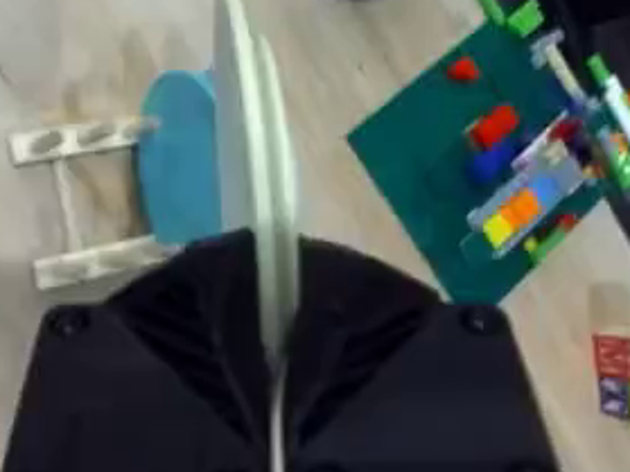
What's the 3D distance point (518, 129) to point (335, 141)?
0.137 m
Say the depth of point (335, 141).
0.530 m
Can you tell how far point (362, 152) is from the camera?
0.538 m
